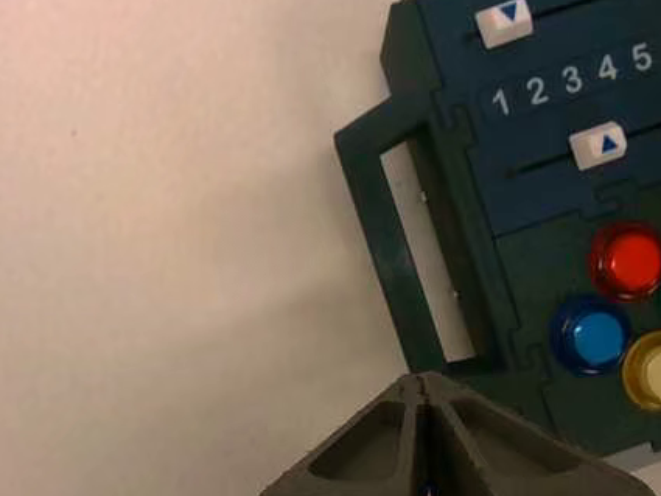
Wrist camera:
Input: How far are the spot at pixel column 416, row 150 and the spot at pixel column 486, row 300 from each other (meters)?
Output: 0.070 meters
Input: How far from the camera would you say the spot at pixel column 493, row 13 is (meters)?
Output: 0.246 meters
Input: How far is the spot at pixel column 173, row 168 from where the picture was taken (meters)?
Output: 0.347 meters
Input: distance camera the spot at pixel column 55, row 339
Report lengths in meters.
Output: 0.348 meters
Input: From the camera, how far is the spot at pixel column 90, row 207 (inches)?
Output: 13.7 inches
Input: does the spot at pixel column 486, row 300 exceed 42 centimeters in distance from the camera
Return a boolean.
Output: false
